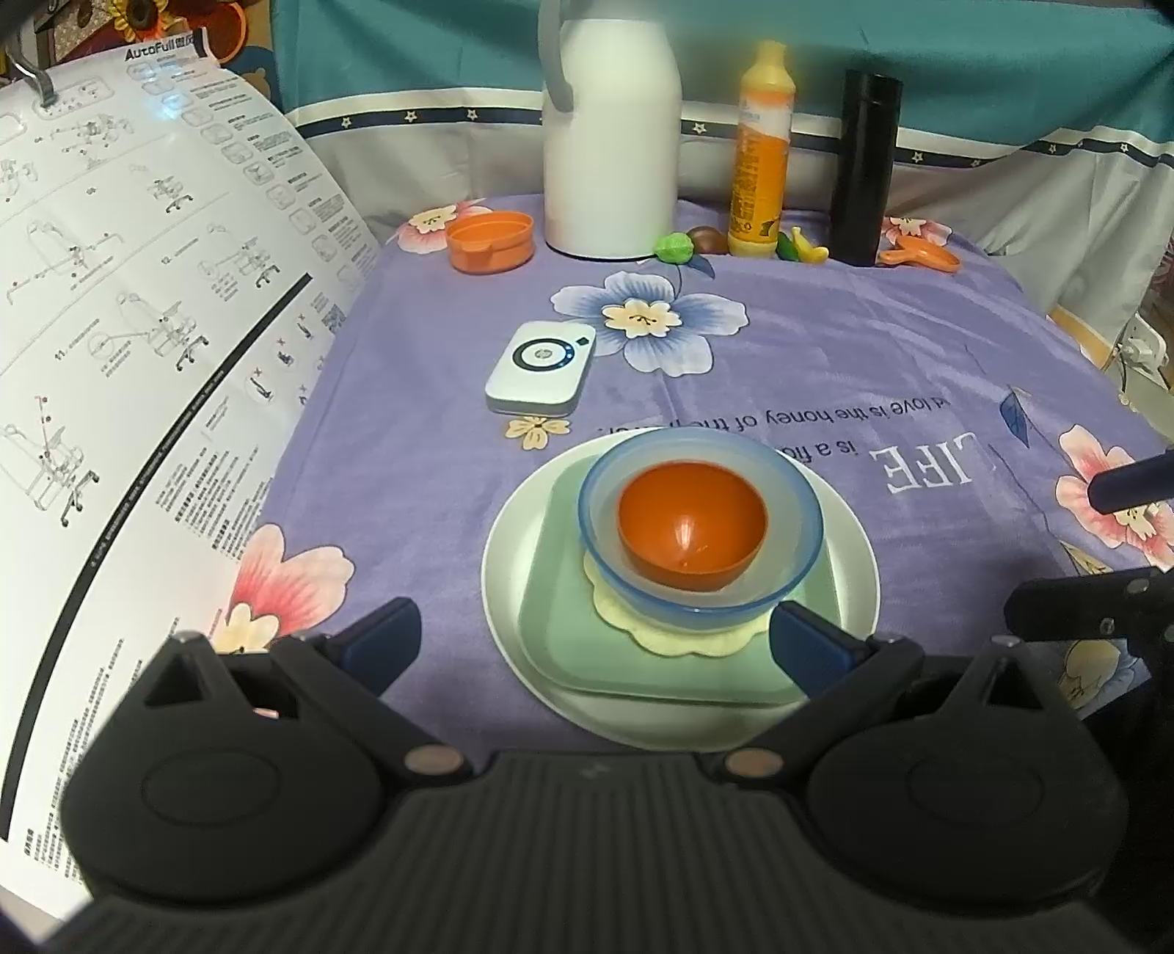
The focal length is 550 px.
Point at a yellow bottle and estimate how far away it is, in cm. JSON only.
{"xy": [760, 162], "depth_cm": 45.9}
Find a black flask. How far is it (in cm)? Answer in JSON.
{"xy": [866, 169], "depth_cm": 47.2}
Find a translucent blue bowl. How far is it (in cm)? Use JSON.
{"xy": [793, 544], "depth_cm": 21.7}
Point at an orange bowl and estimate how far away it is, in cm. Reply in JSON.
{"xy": [690, 525], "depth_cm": 24.6}
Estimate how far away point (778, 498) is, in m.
0.236
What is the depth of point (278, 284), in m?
0.434
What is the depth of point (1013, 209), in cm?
56.4
